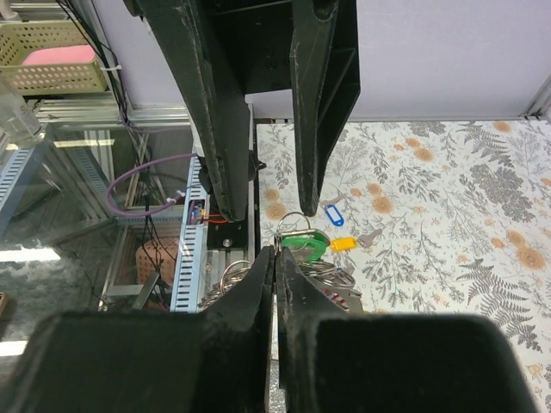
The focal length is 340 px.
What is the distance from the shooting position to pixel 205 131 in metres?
0.138

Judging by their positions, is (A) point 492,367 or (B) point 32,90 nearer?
(A) point 492,367

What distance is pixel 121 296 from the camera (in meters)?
0.521

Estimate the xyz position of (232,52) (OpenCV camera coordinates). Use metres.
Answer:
(-0.023, -0.077, 0.163)

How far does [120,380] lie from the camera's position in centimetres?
3.0

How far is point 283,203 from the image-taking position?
2.087ft

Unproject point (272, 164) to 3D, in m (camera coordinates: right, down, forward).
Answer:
(-0.012, -0.094, 0.697)

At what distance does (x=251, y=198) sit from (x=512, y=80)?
692mm

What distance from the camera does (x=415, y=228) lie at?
0.609 meters

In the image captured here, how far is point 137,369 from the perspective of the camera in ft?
0.102

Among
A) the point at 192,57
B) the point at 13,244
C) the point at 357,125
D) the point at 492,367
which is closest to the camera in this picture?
the point at 492,367

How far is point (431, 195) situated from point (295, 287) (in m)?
0.635

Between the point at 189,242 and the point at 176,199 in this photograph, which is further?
the point at 176,199

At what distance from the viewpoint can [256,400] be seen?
0.214 feet

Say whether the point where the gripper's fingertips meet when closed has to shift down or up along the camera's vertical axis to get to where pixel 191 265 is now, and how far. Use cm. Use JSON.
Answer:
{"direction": "down", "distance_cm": 7.2}

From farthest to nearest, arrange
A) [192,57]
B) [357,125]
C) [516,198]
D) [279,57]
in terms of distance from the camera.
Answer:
[357,125] → [516,198] → [279,57] → [192,57]

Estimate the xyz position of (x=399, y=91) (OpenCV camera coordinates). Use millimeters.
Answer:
(291, -285, 804)

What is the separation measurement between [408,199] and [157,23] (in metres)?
0.604

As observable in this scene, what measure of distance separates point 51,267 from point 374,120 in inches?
29.16

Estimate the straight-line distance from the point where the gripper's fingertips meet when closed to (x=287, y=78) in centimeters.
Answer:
9.5

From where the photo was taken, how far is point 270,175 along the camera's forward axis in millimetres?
680

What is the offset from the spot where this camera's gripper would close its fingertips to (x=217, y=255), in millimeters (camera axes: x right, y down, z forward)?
(-102, 58, 416)

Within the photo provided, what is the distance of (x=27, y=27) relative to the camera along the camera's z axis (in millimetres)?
921

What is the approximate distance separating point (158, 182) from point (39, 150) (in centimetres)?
28.9

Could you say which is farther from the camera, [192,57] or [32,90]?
[32,90]

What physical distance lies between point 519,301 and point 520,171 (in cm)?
31.3

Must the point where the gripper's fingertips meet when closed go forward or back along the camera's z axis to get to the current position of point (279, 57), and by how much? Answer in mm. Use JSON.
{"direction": "forward", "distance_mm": 19}
